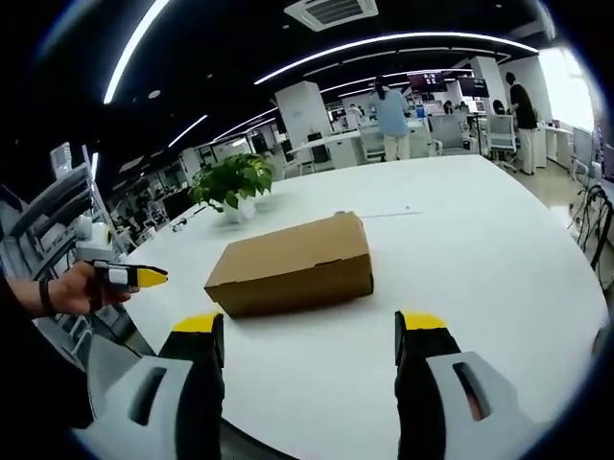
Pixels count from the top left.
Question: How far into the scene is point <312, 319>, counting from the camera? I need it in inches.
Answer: 12.3

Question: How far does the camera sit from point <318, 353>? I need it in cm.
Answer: 25.3

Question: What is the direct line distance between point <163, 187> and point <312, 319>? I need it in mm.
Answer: 6537

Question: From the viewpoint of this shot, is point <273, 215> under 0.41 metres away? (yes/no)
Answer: no

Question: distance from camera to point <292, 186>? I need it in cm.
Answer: 111.0

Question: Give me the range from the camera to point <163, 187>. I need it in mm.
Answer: 4957

